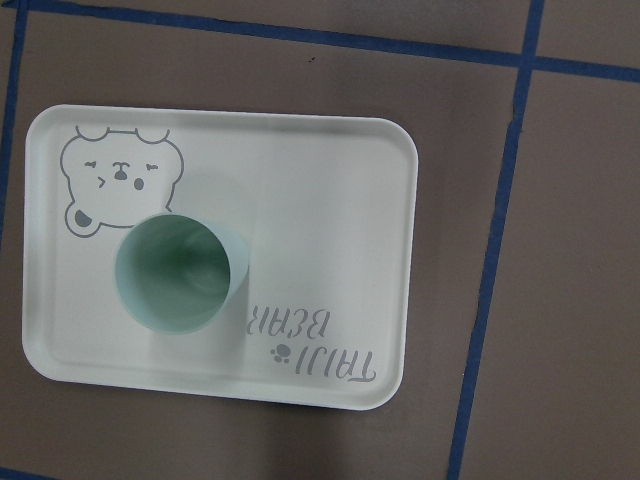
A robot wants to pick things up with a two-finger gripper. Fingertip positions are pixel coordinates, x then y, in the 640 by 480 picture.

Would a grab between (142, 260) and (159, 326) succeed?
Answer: No

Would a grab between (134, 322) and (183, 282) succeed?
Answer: Yes

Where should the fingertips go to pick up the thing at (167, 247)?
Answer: [[157, 210], [199, 334]]

